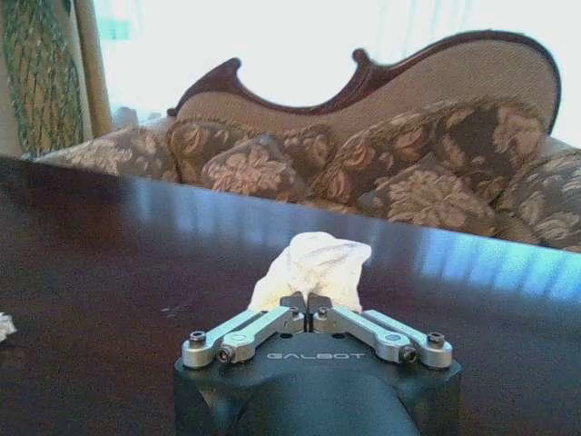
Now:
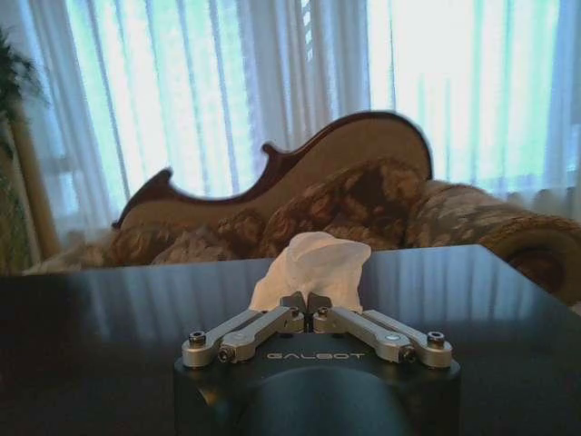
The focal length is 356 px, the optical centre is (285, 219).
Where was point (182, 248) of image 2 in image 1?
[241, 155]
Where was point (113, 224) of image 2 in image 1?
[169, 111]
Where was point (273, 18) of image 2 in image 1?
out of view
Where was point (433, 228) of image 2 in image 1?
[550, 201]
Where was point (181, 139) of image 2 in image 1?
[255, 23]
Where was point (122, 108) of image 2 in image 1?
out of view
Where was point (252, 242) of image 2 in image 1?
[320, 165]
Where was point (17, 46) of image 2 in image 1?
out of view
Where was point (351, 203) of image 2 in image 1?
[448, 145]
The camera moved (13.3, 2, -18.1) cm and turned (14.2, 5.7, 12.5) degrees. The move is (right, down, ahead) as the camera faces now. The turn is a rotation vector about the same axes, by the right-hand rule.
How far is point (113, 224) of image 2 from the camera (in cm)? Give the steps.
Same point in image 1: (169, 111)
Lens distortion: small
With the camera's turn undone = (169, 111) rotated by (-14.2, -5.7, -12.5) degrees = (122, 231)
Disparity in x = 122 - 113 = 9 px, too small to triangulate
Depth by eye: about 193.1 cm
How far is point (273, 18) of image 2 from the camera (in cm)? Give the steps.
Same point in image 1: out of view, so can't triangulate
Depth by eye: about 221.3 cm
